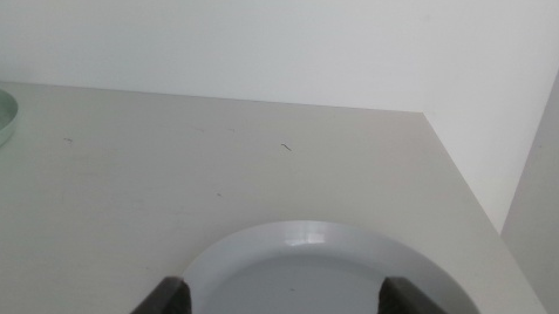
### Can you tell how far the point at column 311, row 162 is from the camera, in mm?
about 529 millimetres

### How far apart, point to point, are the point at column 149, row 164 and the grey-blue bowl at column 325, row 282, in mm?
about 219 millimetres

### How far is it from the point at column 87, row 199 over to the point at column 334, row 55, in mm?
about 338 millimetres

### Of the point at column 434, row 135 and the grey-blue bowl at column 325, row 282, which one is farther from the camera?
the point at column 434, row 135

